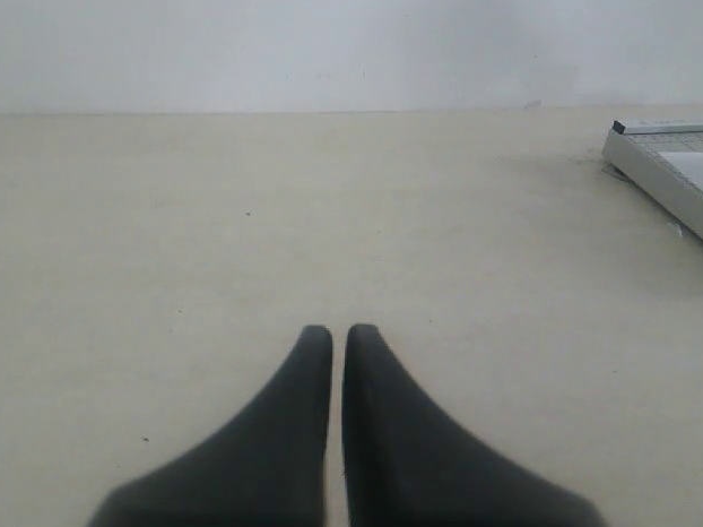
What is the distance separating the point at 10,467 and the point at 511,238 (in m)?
0.38

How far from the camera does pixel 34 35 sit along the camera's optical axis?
56.8cm

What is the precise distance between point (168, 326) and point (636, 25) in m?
0.63

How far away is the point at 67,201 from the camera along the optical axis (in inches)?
19.89

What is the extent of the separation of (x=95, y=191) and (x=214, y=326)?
0.23 meters

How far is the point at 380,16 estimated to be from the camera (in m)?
0.61

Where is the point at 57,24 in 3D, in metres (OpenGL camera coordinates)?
(-0.303, 0.246, -0.564)

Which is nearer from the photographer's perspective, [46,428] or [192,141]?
[46,428]

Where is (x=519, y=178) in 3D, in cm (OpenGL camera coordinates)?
(16.8, 8.6, -55.8)

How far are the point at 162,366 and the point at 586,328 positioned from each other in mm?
280

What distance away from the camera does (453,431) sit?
77 mm

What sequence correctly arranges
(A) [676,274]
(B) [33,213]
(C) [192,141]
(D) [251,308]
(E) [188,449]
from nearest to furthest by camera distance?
(E) [188,449], (D) [251,308], (A) [676,274], (B) [33,213], (C) [192,141]

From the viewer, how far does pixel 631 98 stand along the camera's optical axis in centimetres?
72.0

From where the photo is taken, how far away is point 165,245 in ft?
1.48

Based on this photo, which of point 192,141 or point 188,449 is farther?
point 192,141

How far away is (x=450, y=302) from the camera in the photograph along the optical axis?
1.319 feet

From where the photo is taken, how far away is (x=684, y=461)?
0.30 meters

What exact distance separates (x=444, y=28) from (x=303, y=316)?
0.41m

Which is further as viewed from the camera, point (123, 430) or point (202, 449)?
point (123, 430)

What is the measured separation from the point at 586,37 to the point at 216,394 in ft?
1.95

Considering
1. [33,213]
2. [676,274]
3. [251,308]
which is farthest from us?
[33,213]

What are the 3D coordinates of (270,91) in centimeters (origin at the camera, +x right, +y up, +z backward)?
(-9.5, 20.2, -64.2)

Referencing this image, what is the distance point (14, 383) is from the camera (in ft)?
1.11
